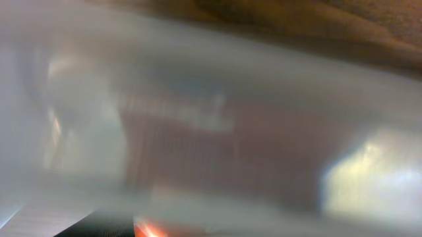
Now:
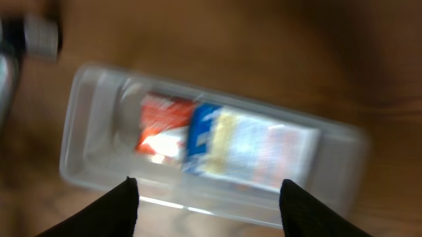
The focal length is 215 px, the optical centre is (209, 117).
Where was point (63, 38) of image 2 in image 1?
out of view
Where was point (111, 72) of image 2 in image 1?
out of view
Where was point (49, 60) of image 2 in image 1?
out of view
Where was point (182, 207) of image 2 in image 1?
out of view
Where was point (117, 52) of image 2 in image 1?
out of view
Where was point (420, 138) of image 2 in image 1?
out of view
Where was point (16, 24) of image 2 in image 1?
out of view
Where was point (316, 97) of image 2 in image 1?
out of view
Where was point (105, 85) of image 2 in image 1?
out of view
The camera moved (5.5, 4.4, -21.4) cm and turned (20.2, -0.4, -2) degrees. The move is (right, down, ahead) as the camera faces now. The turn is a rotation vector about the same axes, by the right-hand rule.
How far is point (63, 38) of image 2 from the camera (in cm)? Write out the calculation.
Same point in image 1: out of view, so can't triangulate
Depth by eye: about 30.8 cm
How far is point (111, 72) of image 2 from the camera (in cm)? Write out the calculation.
Same point in image 1: out of view, so can't triangulate
Depth by eye: about 31.5 cm
